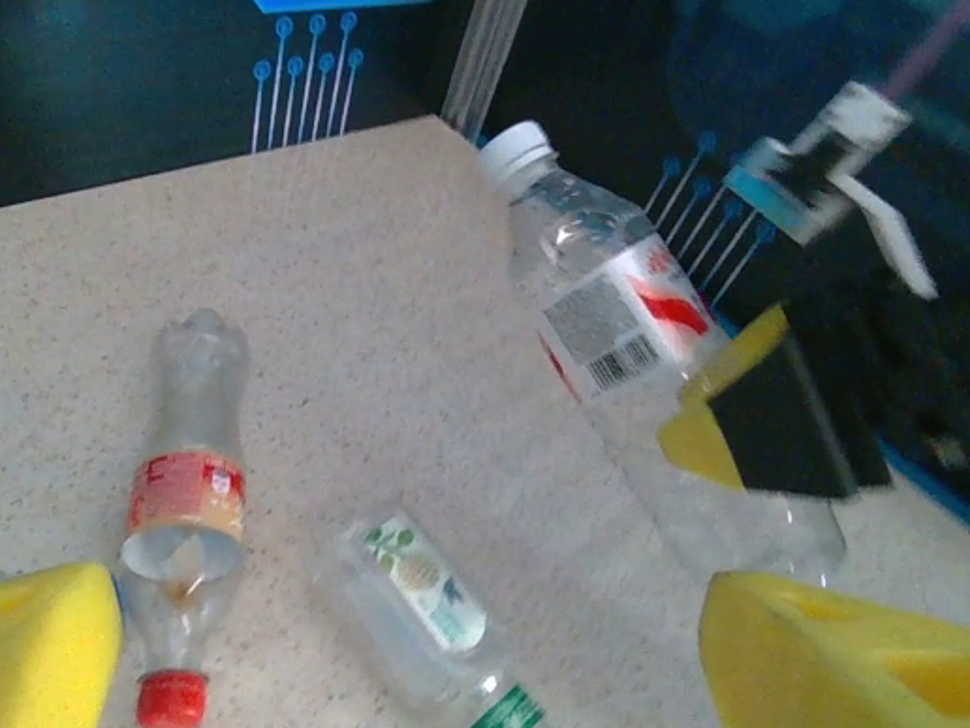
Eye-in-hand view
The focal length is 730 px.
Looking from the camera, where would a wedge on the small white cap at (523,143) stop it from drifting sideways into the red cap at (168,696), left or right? left
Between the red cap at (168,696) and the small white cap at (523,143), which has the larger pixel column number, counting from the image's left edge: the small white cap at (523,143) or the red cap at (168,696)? the small white cap
